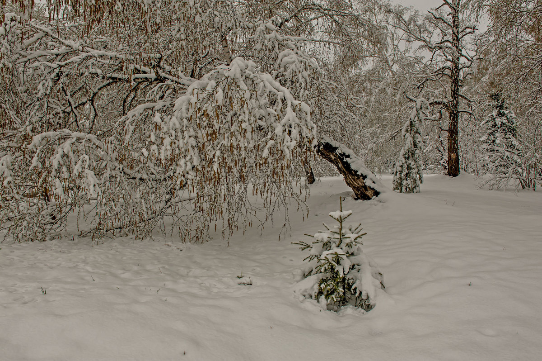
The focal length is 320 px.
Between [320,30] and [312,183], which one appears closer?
[320,30]

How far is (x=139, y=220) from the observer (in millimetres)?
5824

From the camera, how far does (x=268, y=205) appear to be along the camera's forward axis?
8586 mm

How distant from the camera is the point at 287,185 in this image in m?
5.10

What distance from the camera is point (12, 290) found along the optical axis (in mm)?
3283

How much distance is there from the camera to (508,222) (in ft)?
18.5

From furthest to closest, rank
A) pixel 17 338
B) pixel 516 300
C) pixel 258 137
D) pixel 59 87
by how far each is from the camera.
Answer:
pixel 59 87, pixel 258 137, pixel 516 300, pixel 17 338

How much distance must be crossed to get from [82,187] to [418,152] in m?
7.83

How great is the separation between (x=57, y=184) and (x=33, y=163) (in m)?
0.46

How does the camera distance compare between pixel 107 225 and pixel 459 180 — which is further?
pixel 459 180

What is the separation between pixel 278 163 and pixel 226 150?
72cm

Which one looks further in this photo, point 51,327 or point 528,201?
point 528,201

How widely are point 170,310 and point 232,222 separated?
2.21m

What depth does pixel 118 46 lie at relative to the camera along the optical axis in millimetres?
5961

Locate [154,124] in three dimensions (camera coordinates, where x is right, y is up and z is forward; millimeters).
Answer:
(-1697, 811, 4695)

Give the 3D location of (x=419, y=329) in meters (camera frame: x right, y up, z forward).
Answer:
(1.31, -1.31, 2.85)

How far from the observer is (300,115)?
4.69 m

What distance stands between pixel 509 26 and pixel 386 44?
2.51 metres

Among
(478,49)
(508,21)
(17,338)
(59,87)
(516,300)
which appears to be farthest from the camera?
(478,49)

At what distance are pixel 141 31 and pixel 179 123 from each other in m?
2.24

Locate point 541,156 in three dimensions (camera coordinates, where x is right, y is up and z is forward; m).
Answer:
(7.46, 0.65, 8.90)

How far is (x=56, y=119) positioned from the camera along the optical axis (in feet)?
19.0

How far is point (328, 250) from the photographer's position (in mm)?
3590
